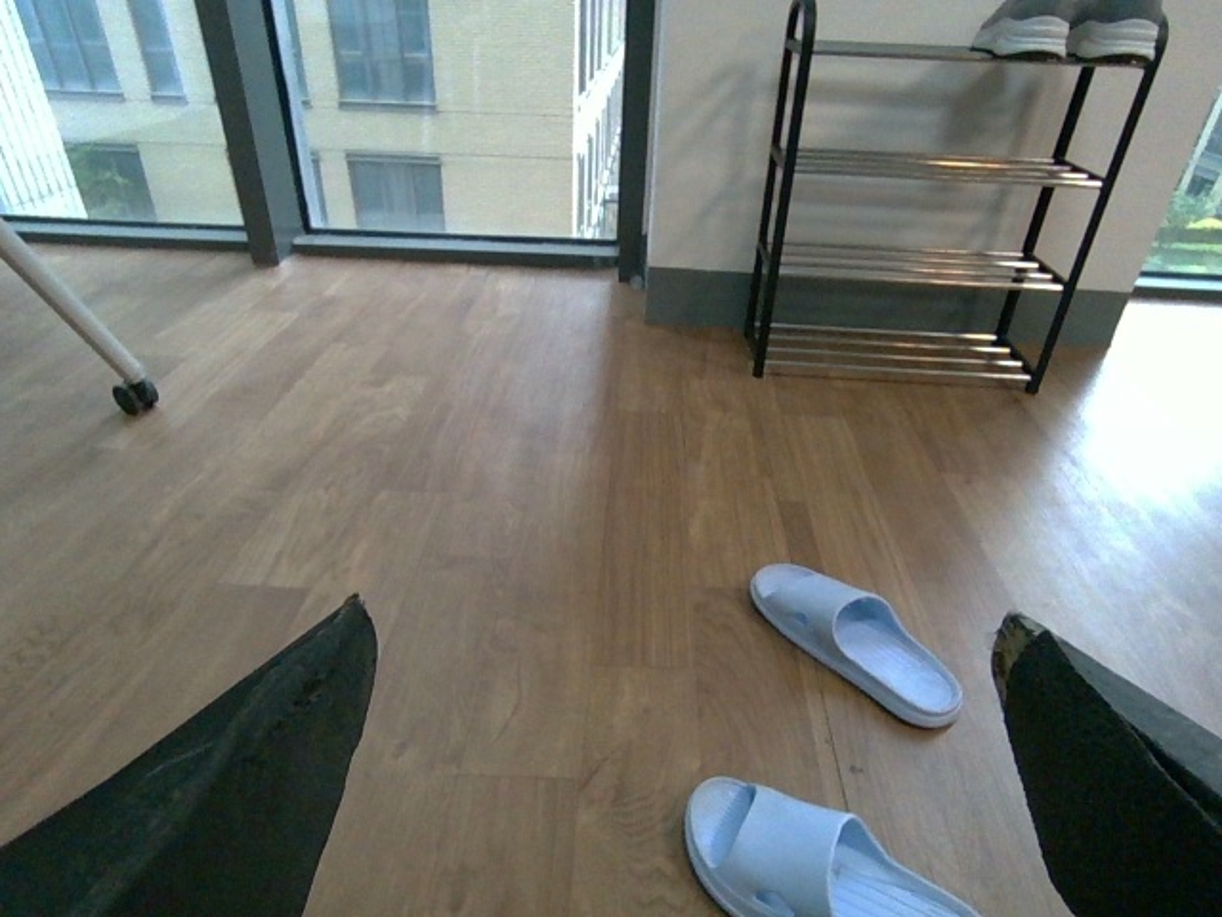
What is the length of the pale blue slipper located at (837, 621) at its widest or tallest, whichever is longer? (in cm) -> 22.7
Give me the direct distance from the shoe located at (1024, 27) to the pale blue slipper located at (837, 621). (in cm) -> 90.4
